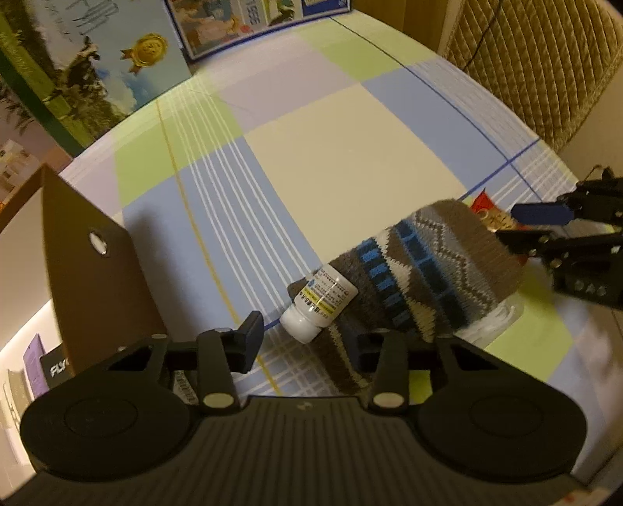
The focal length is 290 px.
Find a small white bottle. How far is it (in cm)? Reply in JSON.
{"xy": [327, 292], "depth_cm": 16.4}
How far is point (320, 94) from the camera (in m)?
0.279
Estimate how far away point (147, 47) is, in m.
0.244
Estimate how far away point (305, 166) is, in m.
0.245
